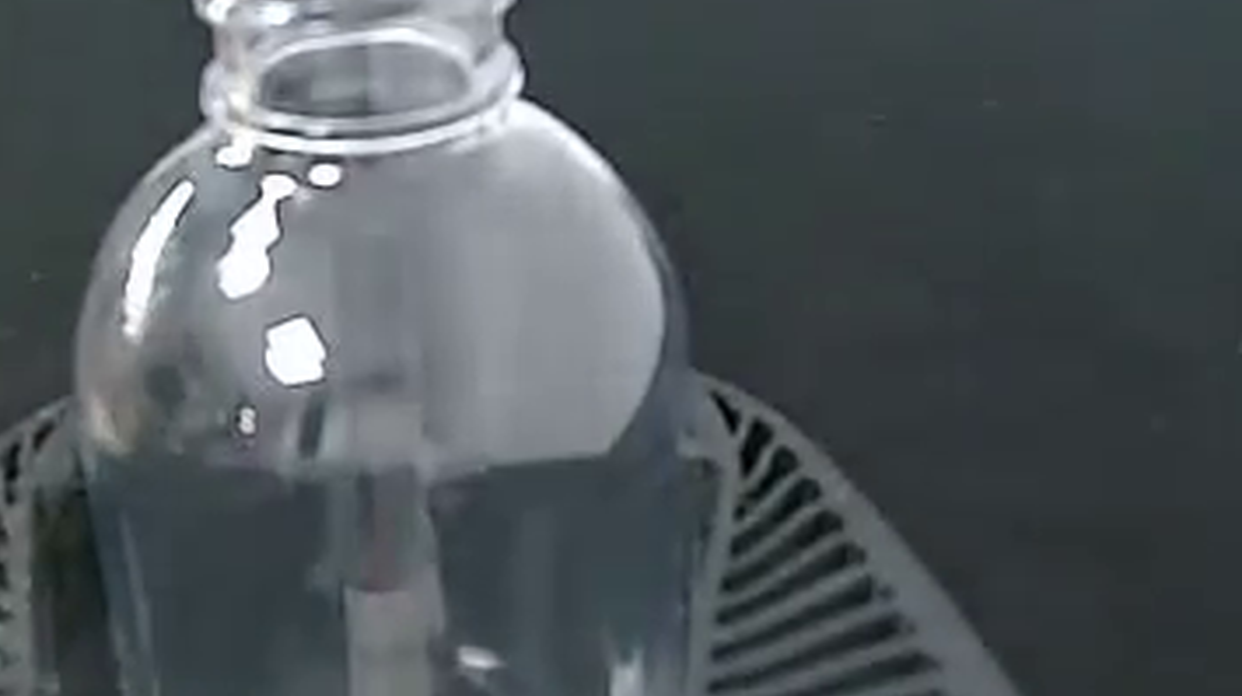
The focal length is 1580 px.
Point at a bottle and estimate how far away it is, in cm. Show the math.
Location: (404, 494)
Opposite edges: (82, 437), (687, 437)
Span in the image = 687 - 82 = 605 px
Actual span ~ 4.2 cm
Depth = focal length * actual span / span in the image = 1580 * 4.2 / 605 = 11.0 cm
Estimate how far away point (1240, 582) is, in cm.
25.5
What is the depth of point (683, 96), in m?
0.35
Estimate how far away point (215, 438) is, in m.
0.10
